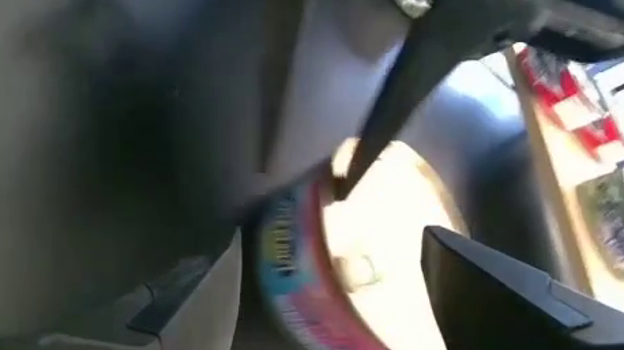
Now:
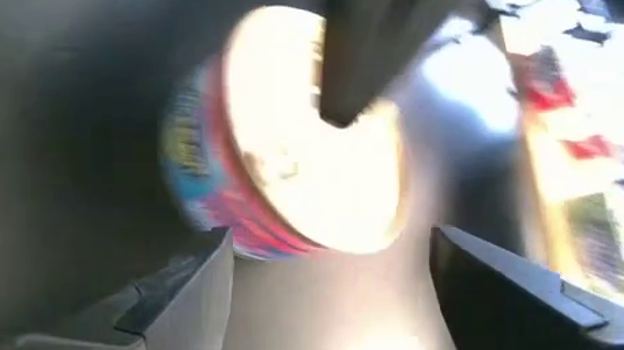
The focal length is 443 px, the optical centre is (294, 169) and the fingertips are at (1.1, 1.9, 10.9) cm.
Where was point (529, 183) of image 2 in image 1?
[546, 174]
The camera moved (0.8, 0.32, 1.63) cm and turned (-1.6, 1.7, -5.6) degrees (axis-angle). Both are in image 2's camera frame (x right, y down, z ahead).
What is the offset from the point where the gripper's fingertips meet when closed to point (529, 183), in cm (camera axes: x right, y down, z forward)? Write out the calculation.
In image 1: (546, 174)
Lens distortion: small
Without the rotation = (546, 174) rotated by (1.6, -1.7, 5.6) degrees = (528, 185)
Parallax in y = 185 - 183 = 2 px, too small to triangulate
Depth ≈ 32.0 cm
Right of the camera = (x - centre x) * depth / focal length = (529 - 294) * 32.0 / 443 = 17.0 cm
Down from the camera = (y - centre y) * depth / focal length = (183 - 169) * 32.0 / 443 = 1.0 cm
Offset = (right, down, depth) - fingertips = (17.0, 1.0, 32.0) - (1.1, 1.9, 10.9) = (15.9, -0.9, 21.1) cm
Would the fingertips close on that exact spot? no
